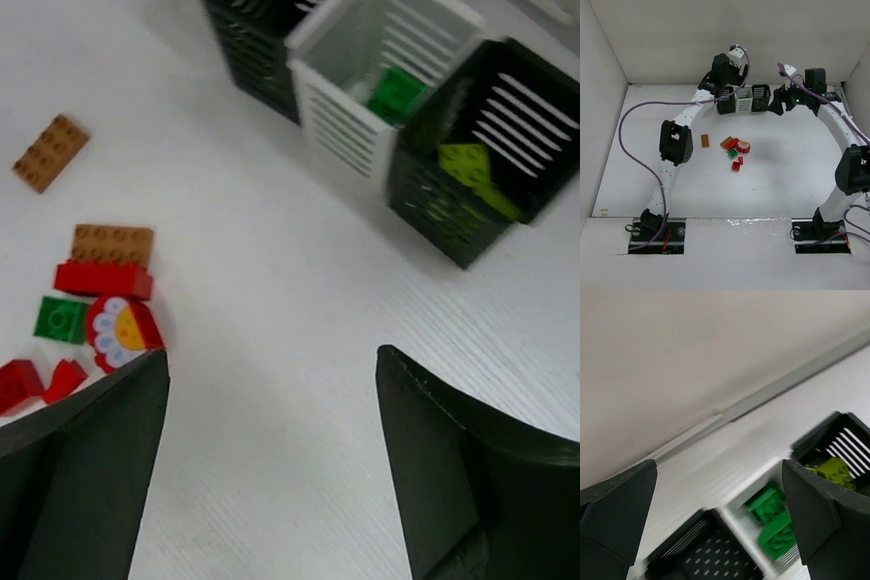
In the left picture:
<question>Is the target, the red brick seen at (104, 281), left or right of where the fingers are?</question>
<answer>Left</answer>
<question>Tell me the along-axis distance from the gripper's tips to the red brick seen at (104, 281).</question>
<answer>Approx. 0.149 meters</answer>
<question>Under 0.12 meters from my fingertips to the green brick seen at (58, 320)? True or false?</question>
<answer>False</answer>
